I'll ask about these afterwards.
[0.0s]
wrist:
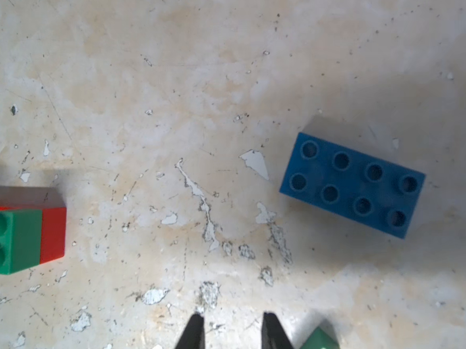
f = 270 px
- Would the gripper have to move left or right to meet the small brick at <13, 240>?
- Left
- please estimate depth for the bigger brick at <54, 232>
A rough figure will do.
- Around 17 centimetres
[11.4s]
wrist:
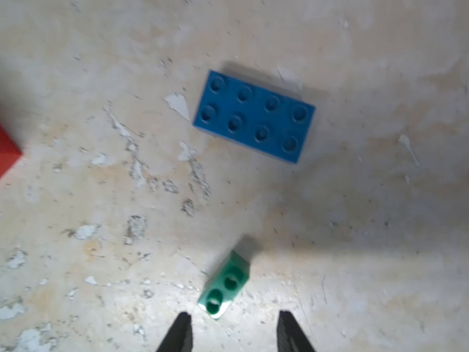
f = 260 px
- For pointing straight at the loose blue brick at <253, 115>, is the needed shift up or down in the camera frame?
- Up
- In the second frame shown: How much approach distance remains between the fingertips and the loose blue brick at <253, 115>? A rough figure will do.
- Around 8 centimetres
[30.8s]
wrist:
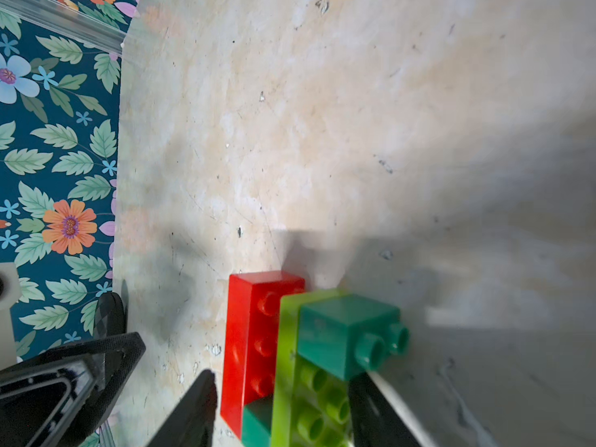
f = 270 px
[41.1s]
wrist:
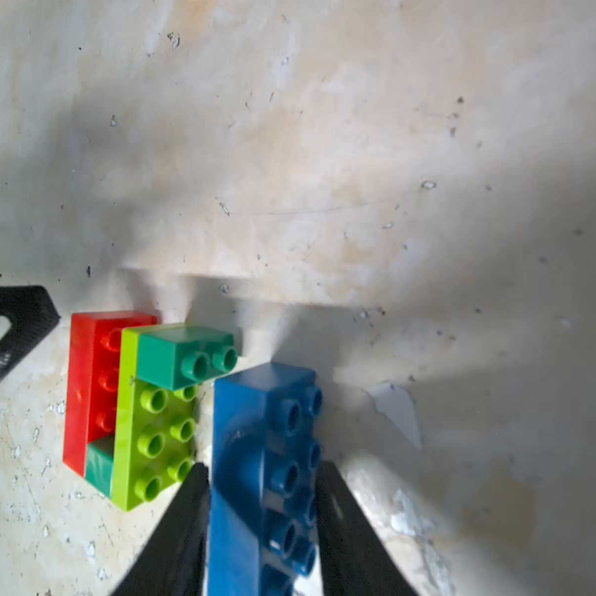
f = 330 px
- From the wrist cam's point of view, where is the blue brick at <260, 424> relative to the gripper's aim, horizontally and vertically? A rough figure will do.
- Right by 0 centimetres / up by 2 centimetres
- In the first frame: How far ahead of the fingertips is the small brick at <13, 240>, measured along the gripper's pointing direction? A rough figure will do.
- Around 5 centimetres
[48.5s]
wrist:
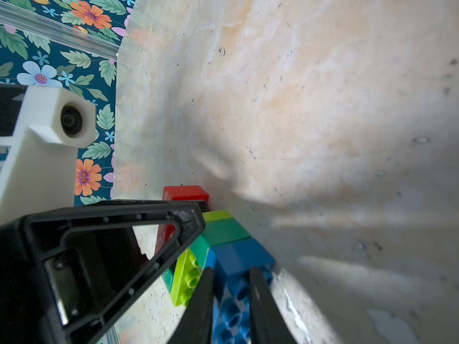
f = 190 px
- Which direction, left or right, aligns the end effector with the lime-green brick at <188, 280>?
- Left
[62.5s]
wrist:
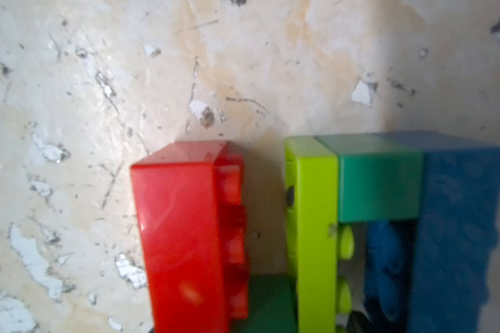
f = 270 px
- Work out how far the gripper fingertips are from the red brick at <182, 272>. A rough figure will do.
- Around 4 centimetres
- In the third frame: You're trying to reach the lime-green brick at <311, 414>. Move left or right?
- Right
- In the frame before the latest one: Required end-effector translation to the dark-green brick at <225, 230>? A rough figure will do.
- Left by 0 centimetres / up by 0 centimetres / forward by 3 centimetres
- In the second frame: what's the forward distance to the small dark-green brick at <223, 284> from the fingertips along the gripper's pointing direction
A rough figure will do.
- Around 4 centimetres
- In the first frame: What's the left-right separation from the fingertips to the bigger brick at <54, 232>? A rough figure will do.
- Left by 11 centimetres
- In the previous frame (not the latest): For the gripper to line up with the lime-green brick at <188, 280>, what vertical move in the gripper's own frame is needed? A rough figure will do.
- Down by 2 centimetres
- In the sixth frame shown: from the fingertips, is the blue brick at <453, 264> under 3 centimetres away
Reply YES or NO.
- NO
